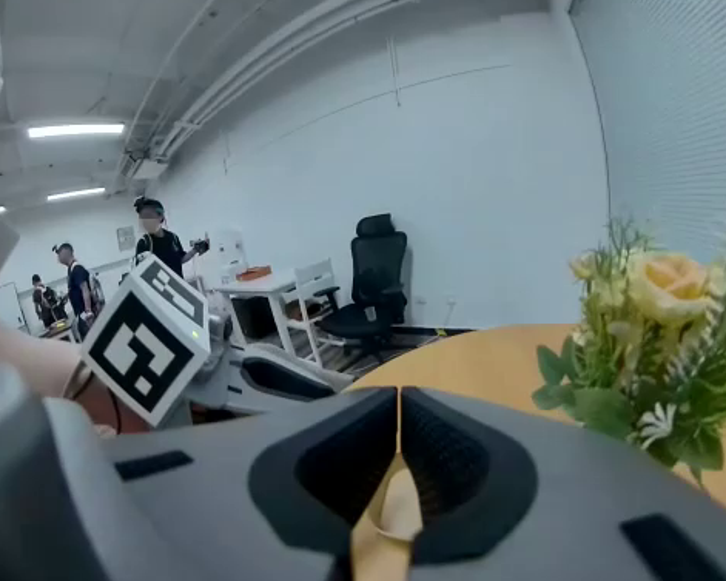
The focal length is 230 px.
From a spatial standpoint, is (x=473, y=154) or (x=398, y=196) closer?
(x=473, y=154)

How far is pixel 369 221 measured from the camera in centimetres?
188.9

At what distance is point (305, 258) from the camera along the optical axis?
2481 mm

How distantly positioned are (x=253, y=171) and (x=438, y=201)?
2242 mm

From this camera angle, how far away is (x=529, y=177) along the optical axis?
124.8cm

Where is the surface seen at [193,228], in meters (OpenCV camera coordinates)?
(-3.020, -1.019, 3.646)

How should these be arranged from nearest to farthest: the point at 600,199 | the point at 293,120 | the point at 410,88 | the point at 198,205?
the point at 600,199
the point at 410,88
the point at 293,120
the point at 198,205

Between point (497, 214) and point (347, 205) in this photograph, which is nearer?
point (497, 214)

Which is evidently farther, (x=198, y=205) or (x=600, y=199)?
(x=198, y=205)

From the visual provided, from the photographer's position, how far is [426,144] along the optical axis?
155.0cm

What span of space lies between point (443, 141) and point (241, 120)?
2608mm

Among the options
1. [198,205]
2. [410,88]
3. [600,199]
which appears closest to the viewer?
[600,199]

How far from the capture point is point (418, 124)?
5.002 ft

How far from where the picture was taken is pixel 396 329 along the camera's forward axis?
2.222m

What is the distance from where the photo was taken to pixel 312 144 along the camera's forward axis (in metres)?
2.032

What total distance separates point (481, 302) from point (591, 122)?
158.2cm

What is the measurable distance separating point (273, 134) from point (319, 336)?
225.5 centimetres

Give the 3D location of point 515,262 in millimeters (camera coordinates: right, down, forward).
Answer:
(1118, -192, 1482)

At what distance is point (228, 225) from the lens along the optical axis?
304.9 cm

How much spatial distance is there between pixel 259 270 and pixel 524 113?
2.579 meters

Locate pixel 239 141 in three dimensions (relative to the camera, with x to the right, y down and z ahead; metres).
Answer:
(-1.643, -1.865, 2.524)

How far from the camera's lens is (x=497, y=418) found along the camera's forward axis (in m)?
0.067

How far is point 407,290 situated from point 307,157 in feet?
5.350
